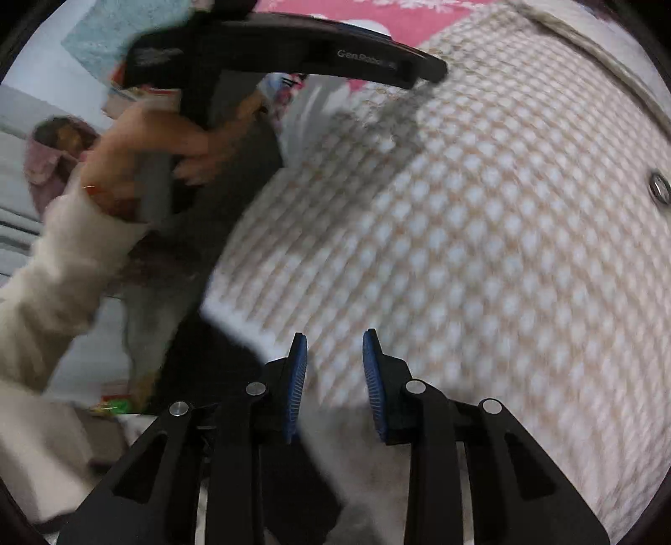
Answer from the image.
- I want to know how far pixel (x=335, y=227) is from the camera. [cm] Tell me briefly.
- Roughly 15.1 cm from the viewpoint.
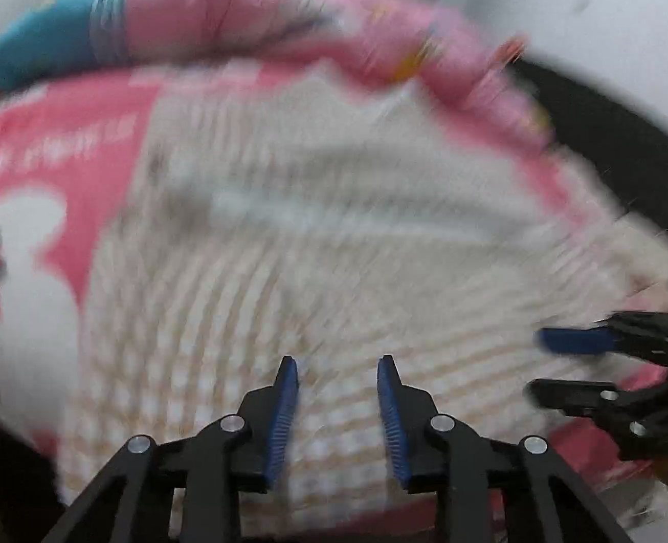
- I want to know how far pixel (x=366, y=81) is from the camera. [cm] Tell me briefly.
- Roughly 64.8 cm from the viewpoint.
